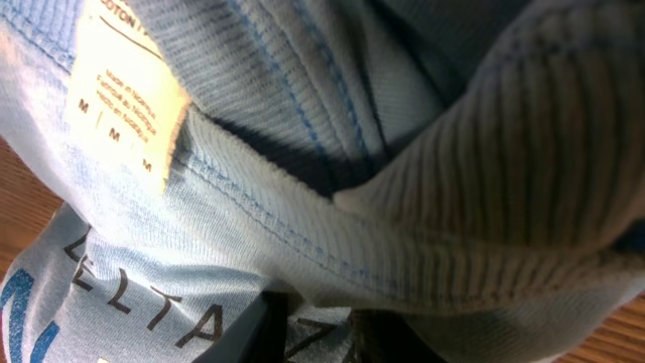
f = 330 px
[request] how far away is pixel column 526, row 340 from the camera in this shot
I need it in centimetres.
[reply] ~7.7 centimetres.
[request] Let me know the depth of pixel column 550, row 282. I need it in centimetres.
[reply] ~6.3 centimetres.
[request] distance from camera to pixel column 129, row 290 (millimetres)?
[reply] ~109 millimetres.
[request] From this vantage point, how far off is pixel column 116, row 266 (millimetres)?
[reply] ~109 millimetres.
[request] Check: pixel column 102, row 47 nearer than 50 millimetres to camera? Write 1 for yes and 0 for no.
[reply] 0
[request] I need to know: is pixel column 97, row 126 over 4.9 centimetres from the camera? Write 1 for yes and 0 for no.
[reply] 1
